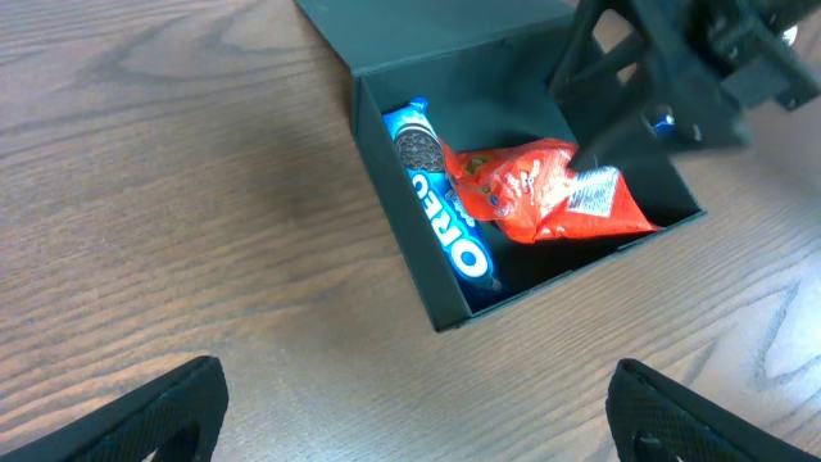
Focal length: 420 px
**Question:** Along the gripper frame's vertical axis, how far is the box at (463, 53) from where the gripper points? (in centimetres) Just the number. Positive means up.
**Answer:** 5.5

**Question:** How far away along the pointing direction is the blue Oreo biscuit packet at (457, 230) from the gripper fingertips? (in centimetres) Just the number.
**Answer:** 19.7

**Question:** Camera-to-box at (463, 53) range? (in centimetres) Just the number.
**Answer:** 32.0

**Question:** Which way should I jog the tool to line it up with the box at (463, 53), left or right?
**Answer:** right

